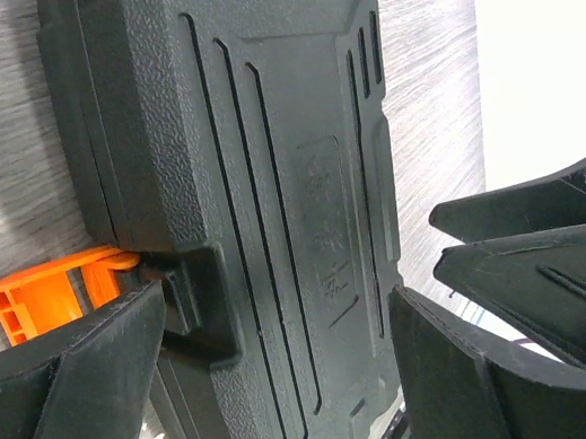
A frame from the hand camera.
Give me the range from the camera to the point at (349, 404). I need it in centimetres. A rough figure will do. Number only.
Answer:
21
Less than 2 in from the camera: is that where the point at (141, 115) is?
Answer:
no
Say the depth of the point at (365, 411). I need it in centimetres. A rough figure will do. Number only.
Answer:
22
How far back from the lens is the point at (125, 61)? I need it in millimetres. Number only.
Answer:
123
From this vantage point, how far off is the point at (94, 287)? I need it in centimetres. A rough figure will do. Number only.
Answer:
16
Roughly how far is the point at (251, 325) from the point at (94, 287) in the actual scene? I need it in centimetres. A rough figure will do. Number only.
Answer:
6
